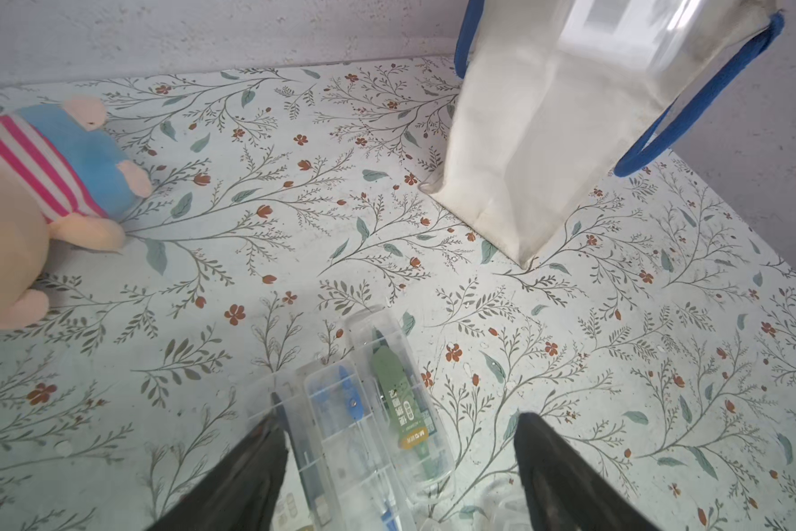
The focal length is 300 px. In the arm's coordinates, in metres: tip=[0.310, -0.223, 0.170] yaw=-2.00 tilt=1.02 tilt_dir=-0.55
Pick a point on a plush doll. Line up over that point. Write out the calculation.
Plush doll: pixel (70, 182)
Going straight down, the gripper lands at: (374, 442)
Gap right in the picture ≈ -0.235 m
Gap up in the picture ≈ 0.156 m
Picture right, in the arm's axes = (cos(yaw), sin(yaw)) = (cos(-2.00), sin(-2.00)) = (-0.416, -0.909)
Picture up, in the arm's axes = (-sin(yaw), cos(yaw)) = (0.909, -0.416)
Move = gap right × picture right + gap up × picture up = -0.235 × (-0.416, -0.909) + 0.156 × (0.909, -0.416) = (0.240, 0.149) m
New position = tip + move = (0.310, -0.223) + (0.240, 0.149) = (0.550, -0.074) m
Length of the move = √(0.240² + 0.149²) = 0.282 m
Lined up to begin with (within 0.02 m)? 0.282 ≥ 0.02, so no
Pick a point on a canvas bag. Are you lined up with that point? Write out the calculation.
Canvas bag: pixel (566, 98)
Going straight down, the gripper lands at: (374, 442)
Gap right in the picture ≈ 0.122 m
Gap up in the picture ≈ 0.207 m
Picture right, in the arm's axes = (cos(yaw), sin(yaw)) = (cos(-2.00), sin(-2.00)) = (-0.416, -0.909)
Picture up, in the arm's axes = (-sin(yaw), cos(yaw)) = (0.909, -0.416)
Move = gap right × picture right + gap up × picture up = 0.122 × (-0.416, -0.909) + 0.207 × (0.909, -0.416) = (0.137, -0.197) m
New position = tip + move = (0.310, -0.223) + (0.137, -0.197) = (0.447, -0.420) m
Length of the move = √(0.137² + (-0.197)²) = 0.240 m
Lined up (within 0.02 m)? 0.240 ≥ 0.02, so no
